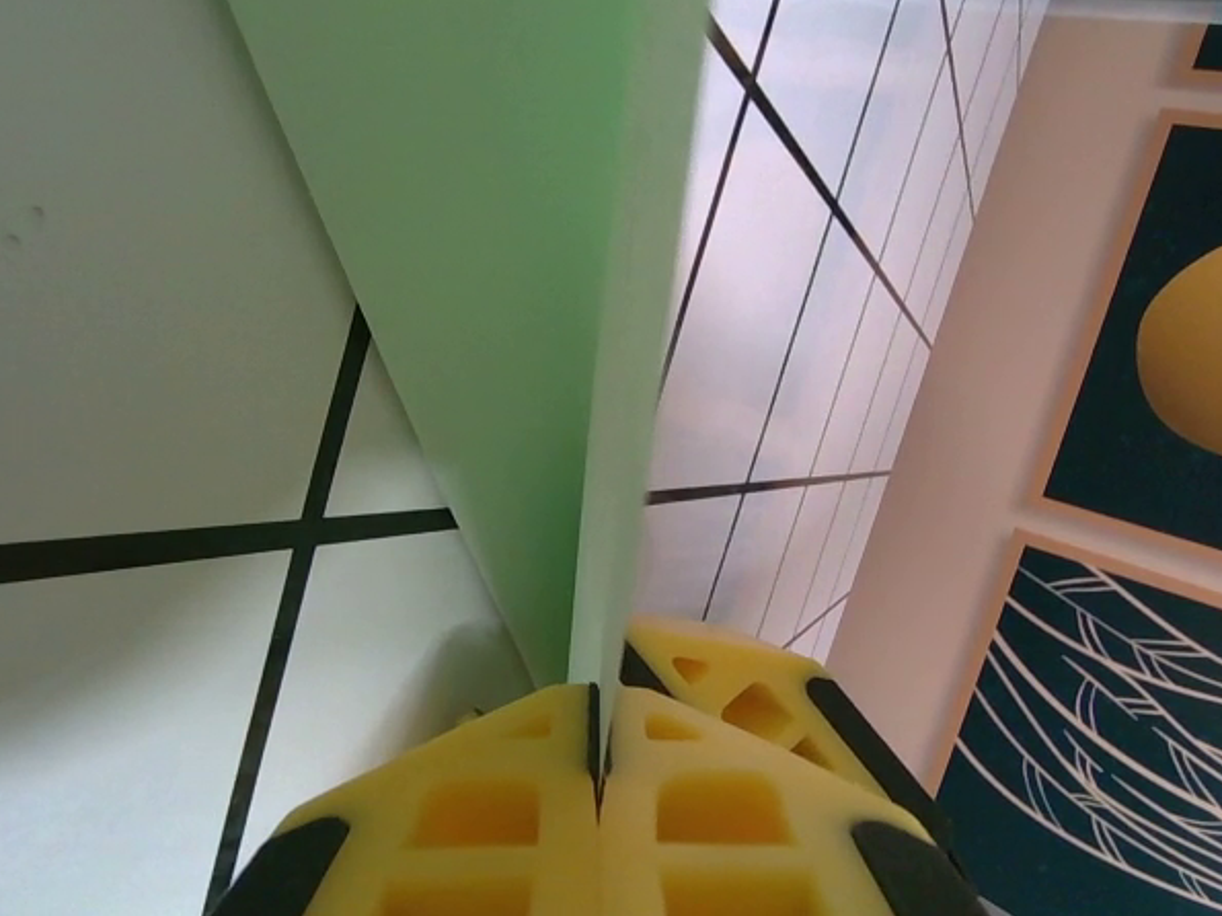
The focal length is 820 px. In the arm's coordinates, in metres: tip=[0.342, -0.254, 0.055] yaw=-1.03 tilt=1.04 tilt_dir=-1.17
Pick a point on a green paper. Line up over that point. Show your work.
Green paper: at (483, 97)
Spot straight below the gripper: (322, 589)
Error right in the picture ≈ 0.028 m
Error up in the picture ≈ 0.060 m
Picture right, in the arm's axes = (cos(yaw), sin(yaw)) = (cos(-1.03), sin(-1.03)) = (0.515, -0.857)
Picture up, in the arm's axes = (-sin(yaw), cos(yaw)) = (0.857, 0.515)
Move = error right × picture right + error up × picture up = 0.028 × (0.515, -0.857) + 0.060 × (0.857, 0.515) = (0.066, 0.007) m
Target = tip + move = (0.342, -0.254) + (0.066, 0.007) = (0.408, -0.247) m
Distance to move = √(0.066² + 0.007²) = 0.066 m
Lined up already (within 0.02 m)? 0.066 ≥ 0.02, so no
